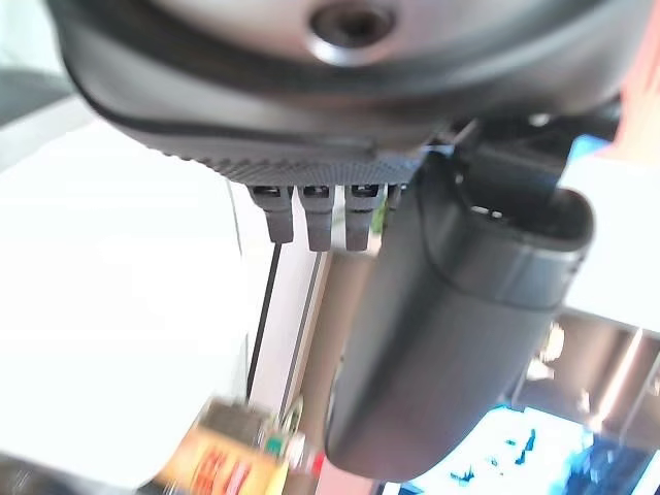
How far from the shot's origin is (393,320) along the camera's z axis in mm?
63

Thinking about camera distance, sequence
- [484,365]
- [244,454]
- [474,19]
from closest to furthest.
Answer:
1. [474,19]
2. [484,365]
3. [244,454]

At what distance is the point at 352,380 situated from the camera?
7.9 centimetres

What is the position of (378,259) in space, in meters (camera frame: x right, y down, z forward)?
(0.008, 0.000, 0.074)

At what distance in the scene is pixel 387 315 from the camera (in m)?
0.065

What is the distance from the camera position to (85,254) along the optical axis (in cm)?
26.6

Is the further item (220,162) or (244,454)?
(244,454)

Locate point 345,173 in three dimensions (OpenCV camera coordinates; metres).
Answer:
(0.000, -0.024, 0.084)

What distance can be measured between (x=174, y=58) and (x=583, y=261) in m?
0.074

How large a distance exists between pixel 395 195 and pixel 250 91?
0.268 feet

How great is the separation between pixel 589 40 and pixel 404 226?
1.45 inches

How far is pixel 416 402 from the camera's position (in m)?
0.070

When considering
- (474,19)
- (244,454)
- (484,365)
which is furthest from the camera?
(244,454)

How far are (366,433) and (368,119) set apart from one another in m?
0.073

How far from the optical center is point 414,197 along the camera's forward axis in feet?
0.200

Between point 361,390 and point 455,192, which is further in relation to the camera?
point 361,390

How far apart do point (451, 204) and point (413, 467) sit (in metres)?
0.074

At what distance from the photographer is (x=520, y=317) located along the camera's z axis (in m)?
0.055

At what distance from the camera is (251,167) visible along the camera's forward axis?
83 millimetres

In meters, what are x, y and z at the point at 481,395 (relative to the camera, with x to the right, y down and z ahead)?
(0.029, 0.028, 0.066)

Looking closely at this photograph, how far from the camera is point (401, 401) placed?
71 millimetres

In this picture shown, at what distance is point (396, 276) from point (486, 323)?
0.060ft

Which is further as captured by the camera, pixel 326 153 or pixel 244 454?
pixel 244 454
